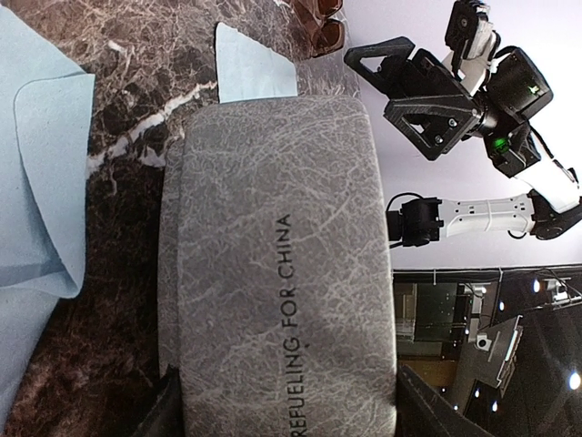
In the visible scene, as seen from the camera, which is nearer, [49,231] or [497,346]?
[49,231]

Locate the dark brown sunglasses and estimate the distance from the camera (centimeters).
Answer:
(326, 25), 35.2 centimeters

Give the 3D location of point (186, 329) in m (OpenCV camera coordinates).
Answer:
(-0.029, 0.032, 0.086)

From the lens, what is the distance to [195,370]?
0.082 meters

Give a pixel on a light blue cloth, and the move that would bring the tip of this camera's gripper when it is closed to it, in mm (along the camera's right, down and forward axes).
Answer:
(255,64), offset (-24, -174, 128)

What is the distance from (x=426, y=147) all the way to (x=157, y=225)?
0.739ft

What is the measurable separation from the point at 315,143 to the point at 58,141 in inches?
3.47

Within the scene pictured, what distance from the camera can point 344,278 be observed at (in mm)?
88

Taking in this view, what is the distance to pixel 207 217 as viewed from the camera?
0.093 metres

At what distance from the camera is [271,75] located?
24.7 centimetres

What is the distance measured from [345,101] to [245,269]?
0.066 metres

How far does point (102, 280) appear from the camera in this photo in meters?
0.107

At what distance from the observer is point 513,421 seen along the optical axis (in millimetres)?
3040

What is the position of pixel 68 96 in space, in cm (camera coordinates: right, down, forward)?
(-7.7, -4.5, 8.8)

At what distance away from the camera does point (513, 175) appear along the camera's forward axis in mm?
328

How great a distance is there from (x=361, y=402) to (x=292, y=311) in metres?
0.035

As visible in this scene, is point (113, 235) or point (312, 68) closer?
point (113, 235)

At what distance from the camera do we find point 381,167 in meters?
0.783

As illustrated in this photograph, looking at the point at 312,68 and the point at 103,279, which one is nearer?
the point at 103,279

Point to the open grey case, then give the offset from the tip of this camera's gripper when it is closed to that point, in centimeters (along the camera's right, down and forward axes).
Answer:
[282,272], offset (-0.3, -3.9, -0.3)
